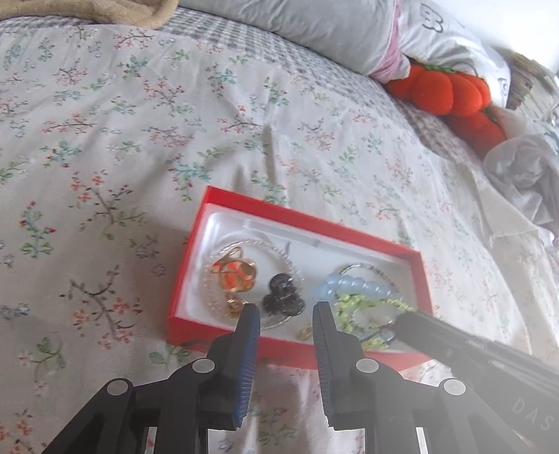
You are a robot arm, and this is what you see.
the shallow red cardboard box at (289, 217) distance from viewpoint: 20 cm
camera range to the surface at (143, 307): 17 cm
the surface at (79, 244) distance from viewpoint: 17 cm
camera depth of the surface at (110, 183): 21 cm
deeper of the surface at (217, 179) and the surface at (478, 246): the surface at (478, 246)
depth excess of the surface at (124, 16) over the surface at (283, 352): 15 cm
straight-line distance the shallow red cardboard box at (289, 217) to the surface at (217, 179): 10 cm
